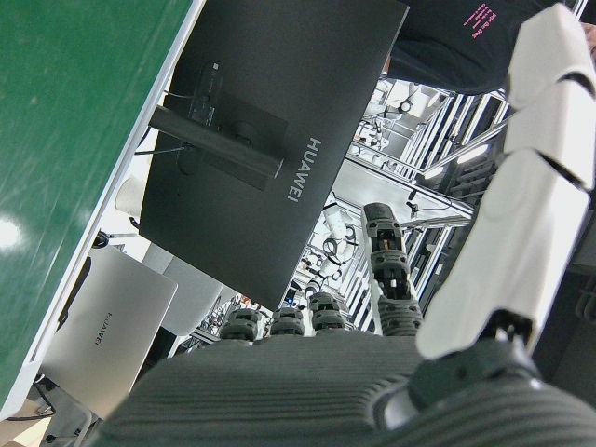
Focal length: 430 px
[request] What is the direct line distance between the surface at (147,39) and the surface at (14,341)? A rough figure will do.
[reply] 21 cm.
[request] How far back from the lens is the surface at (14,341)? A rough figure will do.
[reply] 28 cm.
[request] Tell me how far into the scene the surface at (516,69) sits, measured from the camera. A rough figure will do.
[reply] 9 cm.
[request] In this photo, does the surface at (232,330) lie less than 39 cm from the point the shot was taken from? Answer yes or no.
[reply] Yes.
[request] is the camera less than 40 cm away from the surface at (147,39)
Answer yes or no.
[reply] Yes.
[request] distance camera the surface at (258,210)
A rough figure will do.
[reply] 73 cm.
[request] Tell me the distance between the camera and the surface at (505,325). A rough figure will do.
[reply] 7 cm.
